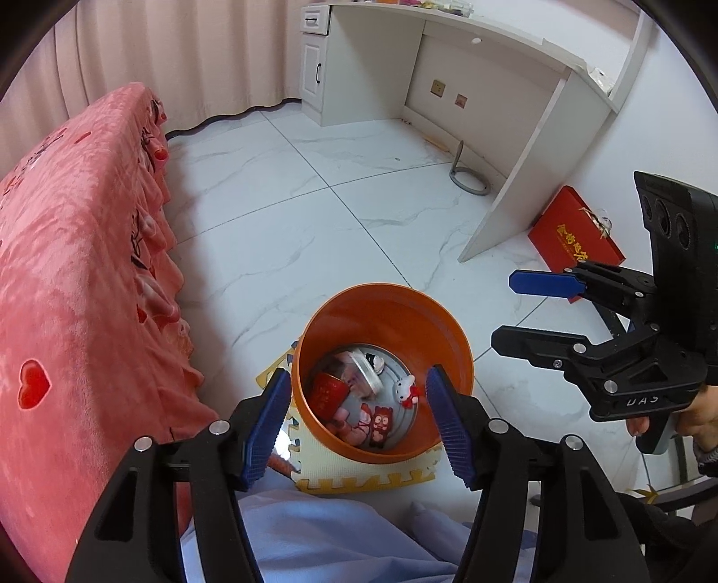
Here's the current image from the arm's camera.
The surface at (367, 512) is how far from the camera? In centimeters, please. 26.7
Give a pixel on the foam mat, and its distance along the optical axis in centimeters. (359, 470), 49.1 cm
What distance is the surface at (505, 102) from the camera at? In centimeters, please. 84.4
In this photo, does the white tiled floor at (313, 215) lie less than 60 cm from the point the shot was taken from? no
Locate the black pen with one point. not visible
